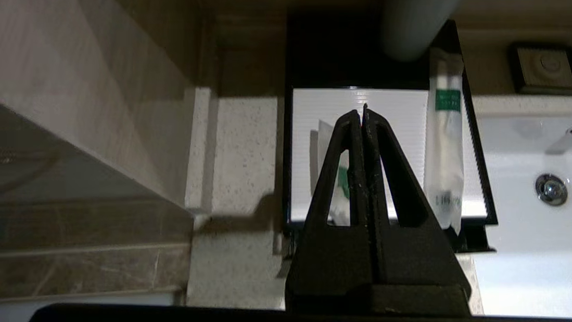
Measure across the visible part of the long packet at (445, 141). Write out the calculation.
True span ≈ 3.9 cm
Endpoints: (425, 141), (462, 142)
Apparent span = √((462 - 425)² + (142 - 141)²) = 37 px
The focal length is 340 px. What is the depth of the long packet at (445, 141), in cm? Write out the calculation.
Distance from the camera = focal length × true span / apparent span = 340 × 3.9 / 37 = 35.8 cm
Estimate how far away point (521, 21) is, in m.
0.465
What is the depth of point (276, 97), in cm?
44.5
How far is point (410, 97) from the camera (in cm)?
38.3
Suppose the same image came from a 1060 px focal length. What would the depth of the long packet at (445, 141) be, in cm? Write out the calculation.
Distance from the camera = focal length × true span / apparent span = 1060 × 3.9 / 37 = 111.7 cm
